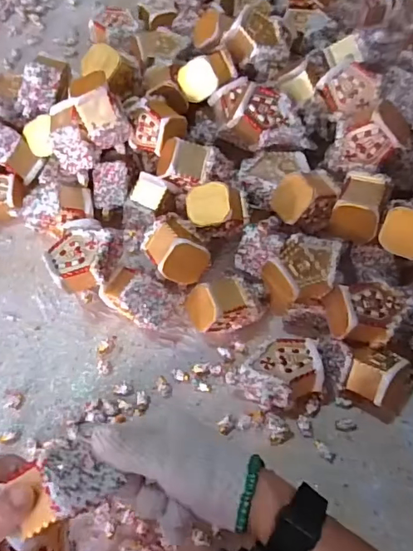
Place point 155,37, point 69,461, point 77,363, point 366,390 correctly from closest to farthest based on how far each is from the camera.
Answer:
point 69,461 → point 366,390 → point 77,363 → point 155,37

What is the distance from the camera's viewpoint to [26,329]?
623mm

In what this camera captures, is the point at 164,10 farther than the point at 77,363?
Yes

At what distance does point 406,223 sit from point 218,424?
11.84 inches

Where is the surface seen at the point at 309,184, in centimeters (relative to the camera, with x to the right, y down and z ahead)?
(11.6, -10.3, 56.7)

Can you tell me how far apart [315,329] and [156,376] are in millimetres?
203

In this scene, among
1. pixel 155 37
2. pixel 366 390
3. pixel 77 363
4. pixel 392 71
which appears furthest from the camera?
pixel 155 37

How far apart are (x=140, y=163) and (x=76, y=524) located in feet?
1.505

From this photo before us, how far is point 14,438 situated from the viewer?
0.554 metres

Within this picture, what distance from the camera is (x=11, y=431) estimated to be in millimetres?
560

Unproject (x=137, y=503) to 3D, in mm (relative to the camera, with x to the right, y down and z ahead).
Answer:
(-53, 174, 373)

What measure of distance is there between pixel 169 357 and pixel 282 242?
0.194 metres

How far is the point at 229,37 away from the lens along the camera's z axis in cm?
68.1

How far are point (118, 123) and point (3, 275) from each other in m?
0.256

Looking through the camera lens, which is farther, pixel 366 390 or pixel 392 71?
pixel 392 71

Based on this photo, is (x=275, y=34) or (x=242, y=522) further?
(x=275, y=34)

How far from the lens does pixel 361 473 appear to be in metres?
0.553

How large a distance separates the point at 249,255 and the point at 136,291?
142mm

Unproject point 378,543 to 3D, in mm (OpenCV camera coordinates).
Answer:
(179, 281, 524)

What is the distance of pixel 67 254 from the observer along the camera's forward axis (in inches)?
22.04

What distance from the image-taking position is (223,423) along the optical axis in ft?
1.852

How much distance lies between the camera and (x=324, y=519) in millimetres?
344

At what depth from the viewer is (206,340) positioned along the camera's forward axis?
0.610m
